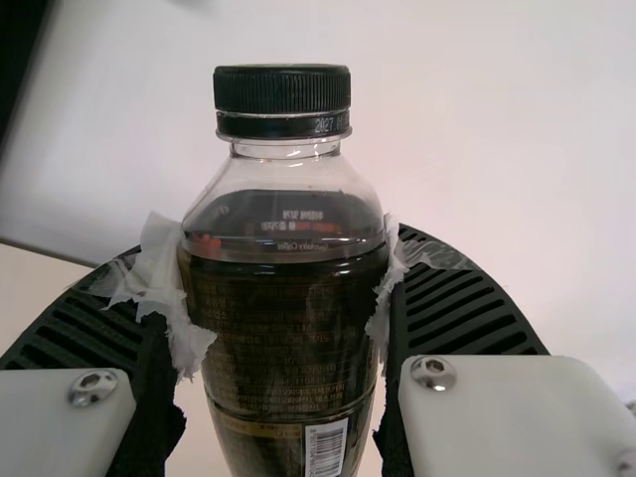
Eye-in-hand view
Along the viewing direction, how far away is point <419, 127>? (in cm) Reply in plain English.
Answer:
The distance from the camera to point <419, 127> is 42.8 centimeters.
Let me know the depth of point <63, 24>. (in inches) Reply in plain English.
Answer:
From the viewpoint of this photo, point <63, 24> is 12.3 inches away.
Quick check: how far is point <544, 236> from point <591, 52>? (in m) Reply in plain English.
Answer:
From point <544, 236> to point <591, 52> it is 0.263 meters.
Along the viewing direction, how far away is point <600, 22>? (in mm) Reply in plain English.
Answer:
The range from the camera to point <600, 22> is 370 millimeters.
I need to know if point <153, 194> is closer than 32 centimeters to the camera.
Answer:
Nope
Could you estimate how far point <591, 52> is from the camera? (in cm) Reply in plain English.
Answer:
From the viewpoint of this photo, point <591, 52> is 38.9 centimeters away.
